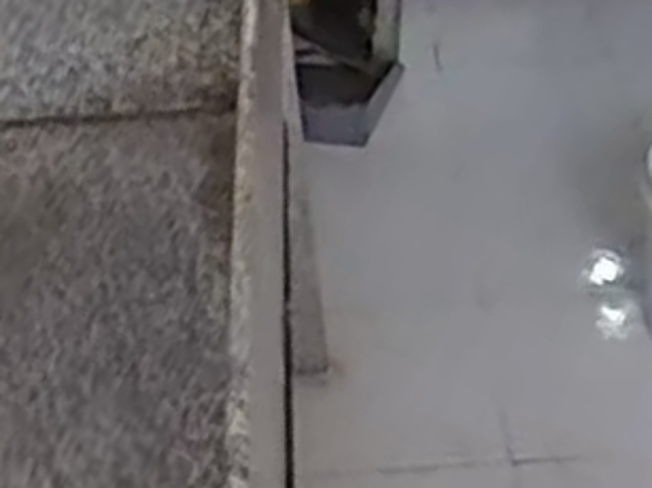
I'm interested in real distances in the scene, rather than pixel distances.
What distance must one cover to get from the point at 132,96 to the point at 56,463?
43.4 centimetres

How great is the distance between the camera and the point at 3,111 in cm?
129.1

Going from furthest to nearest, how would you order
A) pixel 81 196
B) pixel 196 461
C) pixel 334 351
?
pixel 334 351 → pixel 81 196 → pixel 196 461

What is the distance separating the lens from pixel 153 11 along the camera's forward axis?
3.964 ft

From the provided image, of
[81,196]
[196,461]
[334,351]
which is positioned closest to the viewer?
[196,461]

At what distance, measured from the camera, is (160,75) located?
49.64 inches

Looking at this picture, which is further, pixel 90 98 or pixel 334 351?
pixel 334 351

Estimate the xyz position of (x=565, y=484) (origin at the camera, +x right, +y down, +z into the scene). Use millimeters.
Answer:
(290, 291, 1680)

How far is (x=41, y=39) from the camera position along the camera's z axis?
1.230m

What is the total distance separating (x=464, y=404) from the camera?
180.3cm

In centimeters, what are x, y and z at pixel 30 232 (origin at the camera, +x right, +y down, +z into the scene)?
(-25.8, -1.1, 116.8)

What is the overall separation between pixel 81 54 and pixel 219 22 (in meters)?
0.138

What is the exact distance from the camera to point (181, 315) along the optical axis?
1.074 meters

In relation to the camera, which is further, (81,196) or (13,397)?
(81,196)

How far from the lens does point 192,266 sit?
1133mm

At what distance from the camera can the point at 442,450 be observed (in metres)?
1.757

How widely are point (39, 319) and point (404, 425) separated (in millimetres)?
794

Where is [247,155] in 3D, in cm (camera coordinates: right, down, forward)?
(-5.2, -5.8, 88.5)

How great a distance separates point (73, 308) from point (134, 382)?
0.105 m

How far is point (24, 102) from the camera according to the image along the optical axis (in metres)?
1.282

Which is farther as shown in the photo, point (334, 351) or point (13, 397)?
point (334, 351)

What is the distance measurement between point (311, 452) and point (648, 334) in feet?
1.602

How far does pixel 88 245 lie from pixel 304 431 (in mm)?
657
